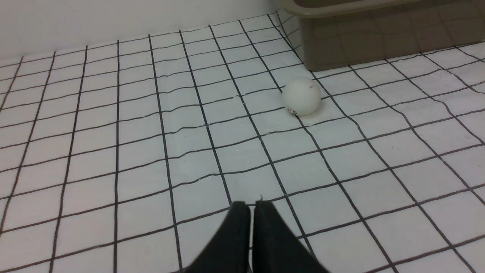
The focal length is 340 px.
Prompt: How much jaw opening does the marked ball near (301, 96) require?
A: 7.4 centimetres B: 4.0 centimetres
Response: B

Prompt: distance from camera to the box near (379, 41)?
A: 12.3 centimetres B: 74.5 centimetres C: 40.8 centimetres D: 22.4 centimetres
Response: C

